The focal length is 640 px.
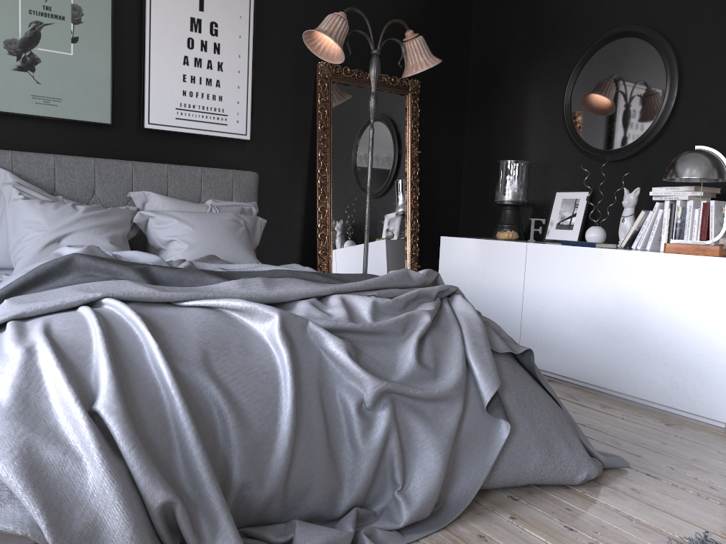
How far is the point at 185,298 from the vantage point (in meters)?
2.15

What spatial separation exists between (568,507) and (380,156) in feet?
11.7

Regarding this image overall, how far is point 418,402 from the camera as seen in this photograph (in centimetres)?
217

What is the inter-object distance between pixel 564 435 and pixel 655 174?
2.52m

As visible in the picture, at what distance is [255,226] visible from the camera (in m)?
4.30

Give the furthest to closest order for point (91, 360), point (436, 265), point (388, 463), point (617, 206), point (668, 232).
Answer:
1. point (436, 265)
2. point (617, 206)
3. point (668, 232)
4. point (388, 463)
5. point (91, 360)

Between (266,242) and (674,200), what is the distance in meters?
2.83

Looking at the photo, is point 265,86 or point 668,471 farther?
point 265,86

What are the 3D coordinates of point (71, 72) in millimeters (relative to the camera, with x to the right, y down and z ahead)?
(-1833, -1252, 4027)

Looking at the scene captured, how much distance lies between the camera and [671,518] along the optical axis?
2213 millimetres

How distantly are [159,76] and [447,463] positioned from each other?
11.1 ft

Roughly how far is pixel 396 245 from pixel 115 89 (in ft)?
8.03

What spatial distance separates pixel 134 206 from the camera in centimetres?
418

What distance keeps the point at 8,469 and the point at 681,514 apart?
2.14 m

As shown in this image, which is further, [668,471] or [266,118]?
[266,118]

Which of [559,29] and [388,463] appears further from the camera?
[559,29]

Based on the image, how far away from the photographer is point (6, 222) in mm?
3632

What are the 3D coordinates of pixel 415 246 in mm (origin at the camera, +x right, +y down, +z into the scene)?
(449, -218, 5461)

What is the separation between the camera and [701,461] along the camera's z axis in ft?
9.15

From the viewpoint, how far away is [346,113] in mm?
5110

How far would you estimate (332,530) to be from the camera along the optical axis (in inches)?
71.0

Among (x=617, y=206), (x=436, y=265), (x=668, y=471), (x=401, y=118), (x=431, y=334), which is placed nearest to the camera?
(x=431, y=334)

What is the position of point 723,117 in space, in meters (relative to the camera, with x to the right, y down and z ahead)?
(2.19, -0.94, 3.90)
